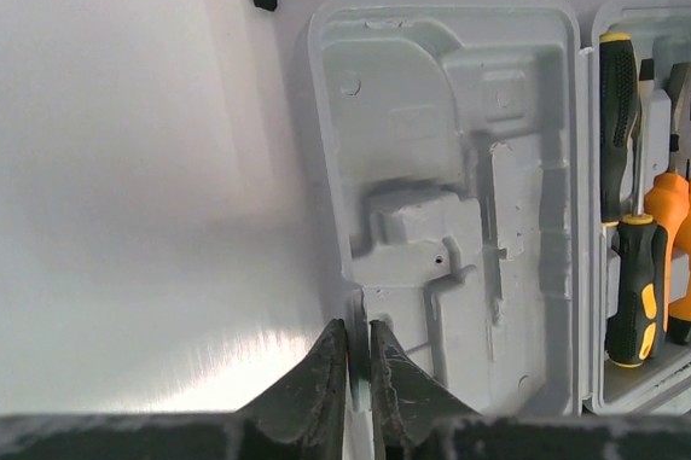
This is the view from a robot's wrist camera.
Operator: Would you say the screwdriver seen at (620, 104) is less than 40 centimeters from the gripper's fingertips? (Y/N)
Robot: Y
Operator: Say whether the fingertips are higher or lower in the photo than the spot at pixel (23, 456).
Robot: higher
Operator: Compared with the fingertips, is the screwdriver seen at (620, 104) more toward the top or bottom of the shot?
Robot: top
